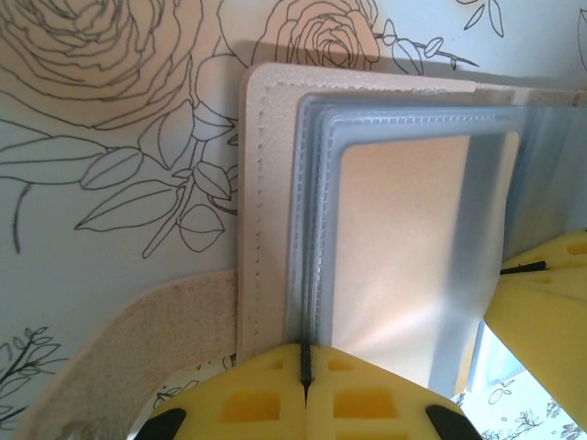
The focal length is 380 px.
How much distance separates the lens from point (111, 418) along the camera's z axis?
0.233 ft

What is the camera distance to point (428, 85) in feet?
0.284

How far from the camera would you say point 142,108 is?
65 millimetres

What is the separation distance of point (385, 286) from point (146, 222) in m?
0.061

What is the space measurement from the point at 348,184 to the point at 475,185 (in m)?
0.043

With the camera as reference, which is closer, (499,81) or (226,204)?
(226,204)

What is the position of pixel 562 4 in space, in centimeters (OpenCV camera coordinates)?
(7.3, -5.9, 10.3)

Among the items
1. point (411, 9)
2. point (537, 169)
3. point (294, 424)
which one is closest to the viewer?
point (294, 424)

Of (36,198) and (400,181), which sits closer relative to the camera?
(36,198)

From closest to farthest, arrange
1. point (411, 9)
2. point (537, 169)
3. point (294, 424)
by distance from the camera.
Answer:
1. point (294, 424)
2. point (411, 9)
3. point (537, 169)

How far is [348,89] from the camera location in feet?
0.254

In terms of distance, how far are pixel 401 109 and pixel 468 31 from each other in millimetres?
30

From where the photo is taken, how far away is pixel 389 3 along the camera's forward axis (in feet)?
0.262

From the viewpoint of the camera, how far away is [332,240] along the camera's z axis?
86 mm

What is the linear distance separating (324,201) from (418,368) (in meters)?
0.072

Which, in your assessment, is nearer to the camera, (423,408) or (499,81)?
(423,408)

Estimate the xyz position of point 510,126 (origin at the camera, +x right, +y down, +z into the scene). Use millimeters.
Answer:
(59, -25, 103)

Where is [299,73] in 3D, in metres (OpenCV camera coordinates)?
(0.001, -0.027, 0.072)

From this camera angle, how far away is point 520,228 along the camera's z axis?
124 mm

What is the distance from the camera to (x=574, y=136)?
0.119 metres

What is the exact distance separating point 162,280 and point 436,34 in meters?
0.081

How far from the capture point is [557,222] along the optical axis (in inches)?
5.21
